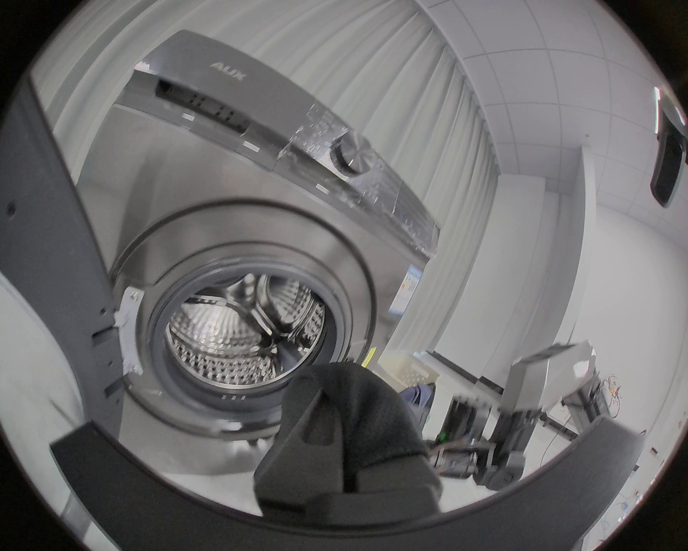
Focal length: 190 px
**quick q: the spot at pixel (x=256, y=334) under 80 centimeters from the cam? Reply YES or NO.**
YES

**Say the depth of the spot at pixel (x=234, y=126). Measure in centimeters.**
15.1

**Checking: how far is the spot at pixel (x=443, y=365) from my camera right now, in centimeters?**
208.1

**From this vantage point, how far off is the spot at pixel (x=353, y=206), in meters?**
0.267

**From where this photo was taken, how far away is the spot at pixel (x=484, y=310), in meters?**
1.927

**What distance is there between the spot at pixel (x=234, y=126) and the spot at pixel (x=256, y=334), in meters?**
0.582

